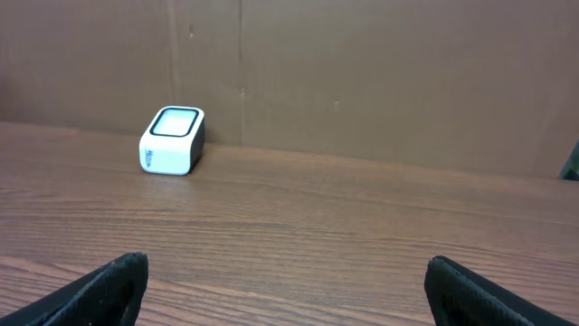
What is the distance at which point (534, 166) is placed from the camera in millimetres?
584

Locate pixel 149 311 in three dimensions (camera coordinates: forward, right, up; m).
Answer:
(0.277, -0.131, -0.142)

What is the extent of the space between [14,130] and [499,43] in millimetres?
1000

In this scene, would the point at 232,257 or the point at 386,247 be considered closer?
the point at 232,257

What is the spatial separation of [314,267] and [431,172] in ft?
1.212

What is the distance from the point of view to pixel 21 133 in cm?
64.1

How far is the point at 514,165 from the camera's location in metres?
0.589

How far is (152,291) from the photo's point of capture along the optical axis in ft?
0.975

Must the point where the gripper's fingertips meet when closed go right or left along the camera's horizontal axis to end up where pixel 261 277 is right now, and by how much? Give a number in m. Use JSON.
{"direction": "left", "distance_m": 0.027}

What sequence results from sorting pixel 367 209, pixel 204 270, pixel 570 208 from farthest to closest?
1. pixel 570 208
2. pixel 367 209
3. pixel 204 270

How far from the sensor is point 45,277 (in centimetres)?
30.4

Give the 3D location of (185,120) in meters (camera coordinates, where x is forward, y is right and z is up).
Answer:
(0.537, -0.187, 0.075)

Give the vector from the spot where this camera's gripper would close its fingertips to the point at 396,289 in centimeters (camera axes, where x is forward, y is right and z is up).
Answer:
(22.4, 12.0, -10.4)

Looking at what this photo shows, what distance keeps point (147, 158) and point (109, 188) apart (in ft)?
0.243

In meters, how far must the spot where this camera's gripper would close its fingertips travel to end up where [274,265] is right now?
0.259

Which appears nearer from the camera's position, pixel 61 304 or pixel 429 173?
pixel 61 304

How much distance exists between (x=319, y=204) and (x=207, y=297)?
222 millimetres

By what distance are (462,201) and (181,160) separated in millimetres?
482

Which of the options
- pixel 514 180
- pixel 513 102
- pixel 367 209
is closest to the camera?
pixel 367 209

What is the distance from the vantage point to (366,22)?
51.9 centimetres

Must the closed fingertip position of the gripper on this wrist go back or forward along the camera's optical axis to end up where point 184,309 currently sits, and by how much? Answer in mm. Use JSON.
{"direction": "forward", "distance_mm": 187}

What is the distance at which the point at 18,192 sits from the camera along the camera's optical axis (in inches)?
17.25

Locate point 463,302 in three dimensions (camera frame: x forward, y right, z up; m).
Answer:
(0.075, 0.045, -0.036)

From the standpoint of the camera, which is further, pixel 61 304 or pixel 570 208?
pixel 570 208

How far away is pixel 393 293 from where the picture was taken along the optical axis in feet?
1.027

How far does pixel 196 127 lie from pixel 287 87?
0.636ft

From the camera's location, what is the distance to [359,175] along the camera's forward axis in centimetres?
55.9
